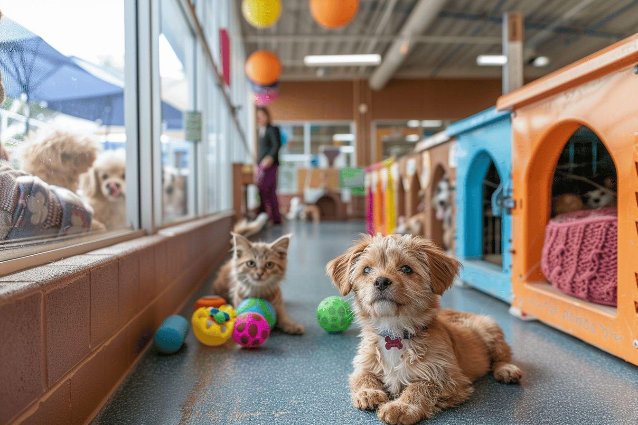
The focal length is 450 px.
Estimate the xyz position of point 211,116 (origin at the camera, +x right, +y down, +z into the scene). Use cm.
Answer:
(-111, -99, 461)

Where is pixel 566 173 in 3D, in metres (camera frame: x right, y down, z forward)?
(1.47, -0.23, 2.67)

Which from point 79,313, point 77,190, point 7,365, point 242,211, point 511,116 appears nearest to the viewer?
point 7,365

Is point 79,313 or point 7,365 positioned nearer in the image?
point 7,365

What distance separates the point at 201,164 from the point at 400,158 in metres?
2.25

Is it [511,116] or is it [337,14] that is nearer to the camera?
[511,116]

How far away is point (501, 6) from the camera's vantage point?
9141 millimetres

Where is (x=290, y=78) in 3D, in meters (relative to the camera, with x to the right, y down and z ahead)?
(-0.91, -4.24, 14.22)

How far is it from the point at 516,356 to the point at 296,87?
528 inches

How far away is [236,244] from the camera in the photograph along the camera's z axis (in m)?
2.17

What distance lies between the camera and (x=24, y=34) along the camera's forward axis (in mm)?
1220

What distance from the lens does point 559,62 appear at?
1231cm

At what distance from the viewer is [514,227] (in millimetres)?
2393

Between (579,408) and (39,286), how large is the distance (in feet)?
4.87

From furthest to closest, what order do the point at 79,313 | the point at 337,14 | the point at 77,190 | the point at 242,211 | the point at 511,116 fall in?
the point at 242,211
the point at 337,14
the point at 511,116
the point at 77,190
the point at 79,313

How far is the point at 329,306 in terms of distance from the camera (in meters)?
2.11

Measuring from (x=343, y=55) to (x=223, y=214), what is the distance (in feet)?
20.6

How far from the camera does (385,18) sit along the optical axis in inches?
372

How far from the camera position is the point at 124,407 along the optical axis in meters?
1.33

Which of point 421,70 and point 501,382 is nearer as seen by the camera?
point 501,382

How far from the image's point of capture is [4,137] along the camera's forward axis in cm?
117

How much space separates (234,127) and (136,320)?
580 cm

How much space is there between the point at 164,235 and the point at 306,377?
1064mm
